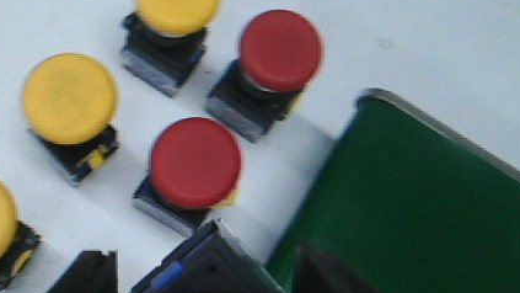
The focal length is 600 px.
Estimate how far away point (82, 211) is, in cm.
30.3
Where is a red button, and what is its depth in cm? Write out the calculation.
Location: (279, 41)
Endpoints: (240, 51), (321, 51)
Span in pixels = 321 − 240 = 81 px
Actual span ≈ 3.6 cm
Depth = focal length × actual span / span in pixels = 600 × 3.6 / 81 = 26.7 cm
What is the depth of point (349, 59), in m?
0.348
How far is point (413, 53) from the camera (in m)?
0.356
